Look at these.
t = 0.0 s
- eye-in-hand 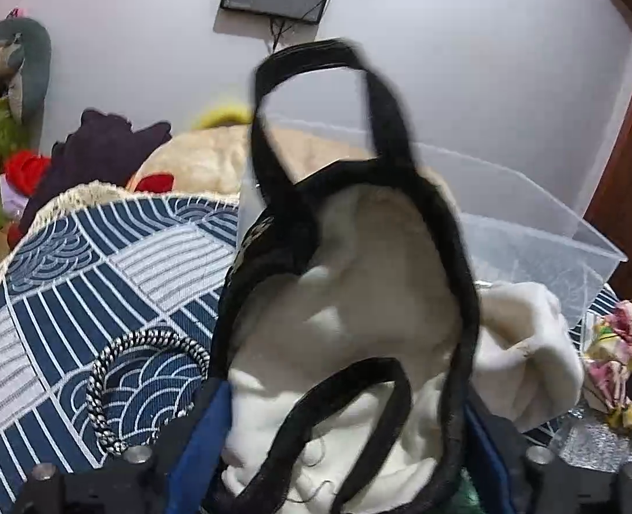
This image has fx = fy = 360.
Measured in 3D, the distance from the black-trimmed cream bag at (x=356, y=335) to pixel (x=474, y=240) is 9.4 cm.
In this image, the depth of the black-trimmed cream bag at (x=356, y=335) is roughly 10.1 cm.
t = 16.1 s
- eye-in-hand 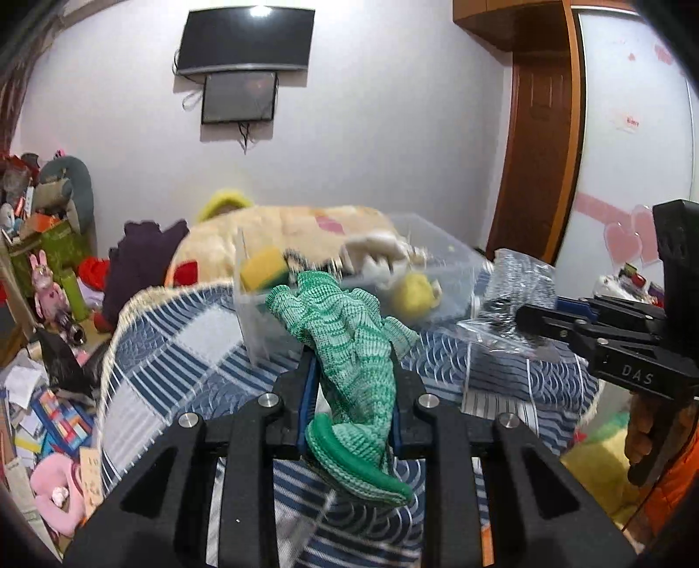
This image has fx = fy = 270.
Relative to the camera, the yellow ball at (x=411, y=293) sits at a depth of 24.9 cm.
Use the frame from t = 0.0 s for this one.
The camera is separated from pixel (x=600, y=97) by 148.5 cm.
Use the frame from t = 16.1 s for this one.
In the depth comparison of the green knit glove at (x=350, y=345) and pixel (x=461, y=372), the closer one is the green knit glove at (x=350, y=345).
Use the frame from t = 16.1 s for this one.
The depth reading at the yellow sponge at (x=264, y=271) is 20.7 cm.
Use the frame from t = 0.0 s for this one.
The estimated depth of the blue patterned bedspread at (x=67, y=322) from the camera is 15.5 cm.
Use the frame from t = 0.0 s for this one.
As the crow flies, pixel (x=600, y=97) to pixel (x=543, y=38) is 60.2 cm.
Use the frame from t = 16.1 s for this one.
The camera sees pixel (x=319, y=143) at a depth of 141.4 cm.
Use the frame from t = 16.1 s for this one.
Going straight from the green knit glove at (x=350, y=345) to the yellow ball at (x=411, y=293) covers 15.4 cm.
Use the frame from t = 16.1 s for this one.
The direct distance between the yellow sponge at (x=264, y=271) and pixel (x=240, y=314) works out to 3.9 cm.
